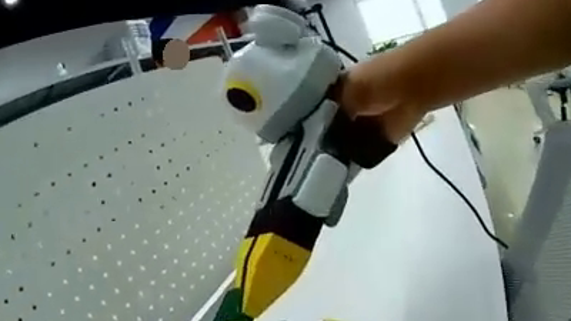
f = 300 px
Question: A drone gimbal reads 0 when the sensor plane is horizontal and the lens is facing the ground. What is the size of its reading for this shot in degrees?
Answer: 76

